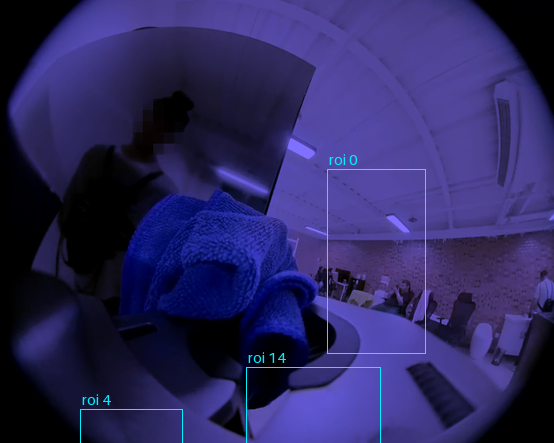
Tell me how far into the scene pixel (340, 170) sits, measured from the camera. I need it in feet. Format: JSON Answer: {"answer_ft": 7.1}
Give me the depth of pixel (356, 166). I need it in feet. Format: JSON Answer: {"answer_ft": 6.3}
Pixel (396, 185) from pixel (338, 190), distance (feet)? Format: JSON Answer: {"answer_ft": 3.8}
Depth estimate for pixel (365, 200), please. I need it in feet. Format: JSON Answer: {"answer_ft": 9.1}
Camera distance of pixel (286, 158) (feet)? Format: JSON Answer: {"answer_ft": 7.4}
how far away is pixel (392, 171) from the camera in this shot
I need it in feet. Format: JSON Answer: {"answer_ft": 5.4}
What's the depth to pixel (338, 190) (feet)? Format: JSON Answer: {"answer_ft": 8.8}
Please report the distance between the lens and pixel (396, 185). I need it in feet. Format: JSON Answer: {"answer_ft": 6.2}
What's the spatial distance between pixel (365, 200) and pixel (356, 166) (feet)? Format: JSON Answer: {"answer_ft": 4.1}
